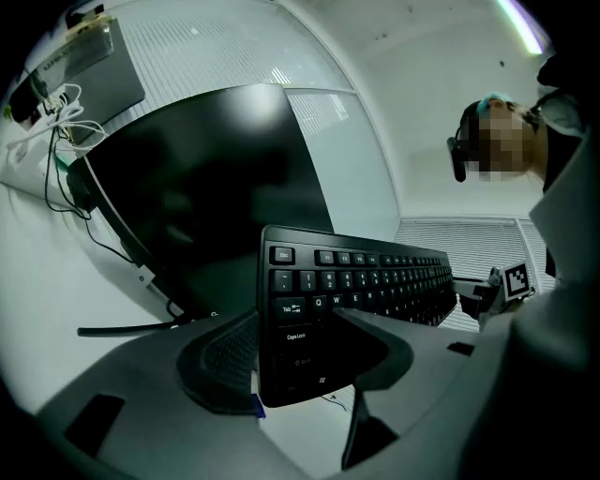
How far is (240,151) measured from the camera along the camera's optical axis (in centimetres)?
20.2

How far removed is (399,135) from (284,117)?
125.3 centimetres

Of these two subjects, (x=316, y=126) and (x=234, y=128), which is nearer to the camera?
(x=234, y=128)

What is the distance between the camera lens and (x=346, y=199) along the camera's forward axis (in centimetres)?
73.2

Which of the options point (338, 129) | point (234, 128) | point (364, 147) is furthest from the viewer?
point (364, 147)

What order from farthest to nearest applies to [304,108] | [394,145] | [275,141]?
[394,145] > [304,108] > [275,141]

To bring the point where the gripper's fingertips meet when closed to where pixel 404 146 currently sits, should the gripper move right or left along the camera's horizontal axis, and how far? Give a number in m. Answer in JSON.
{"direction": "right", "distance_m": 0.907}

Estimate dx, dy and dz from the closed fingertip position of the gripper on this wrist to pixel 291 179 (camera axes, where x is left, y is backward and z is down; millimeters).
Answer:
(22, -174, -181)

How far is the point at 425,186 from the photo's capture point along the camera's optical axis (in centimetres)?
102.4

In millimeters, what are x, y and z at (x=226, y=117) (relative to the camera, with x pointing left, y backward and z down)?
(116, -172, -198)

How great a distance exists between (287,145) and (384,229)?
3.554ft

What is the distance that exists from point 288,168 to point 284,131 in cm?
8.0

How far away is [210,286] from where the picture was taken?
7.90 inches

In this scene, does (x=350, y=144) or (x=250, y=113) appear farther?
(x=350, y=144)

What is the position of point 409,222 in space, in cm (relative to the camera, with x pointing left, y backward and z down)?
(-112.6, -121.6, -17.5)

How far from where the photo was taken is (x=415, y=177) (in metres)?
1.03

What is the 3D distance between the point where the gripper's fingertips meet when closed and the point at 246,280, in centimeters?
17.2

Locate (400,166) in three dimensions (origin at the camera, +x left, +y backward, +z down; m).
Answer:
(-0.948, -1.054, -0.680)

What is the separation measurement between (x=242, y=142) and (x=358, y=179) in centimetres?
79.4

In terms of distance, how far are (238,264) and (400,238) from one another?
1383 mm

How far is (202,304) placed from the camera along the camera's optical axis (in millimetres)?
192

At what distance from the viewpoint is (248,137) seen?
20.6cm

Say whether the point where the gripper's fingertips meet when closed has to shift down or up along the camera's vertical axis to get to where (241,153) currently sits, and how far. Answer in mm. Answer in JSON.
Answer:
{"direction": "up", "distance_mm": 196}

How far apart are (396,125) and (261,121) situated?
1.30m

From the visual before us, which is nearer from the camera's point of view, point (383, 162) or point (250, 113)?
point (250, 113)

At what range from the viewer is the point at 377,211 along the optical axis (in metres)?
0.96

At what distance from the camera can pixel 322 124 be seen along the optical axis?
2.025ft
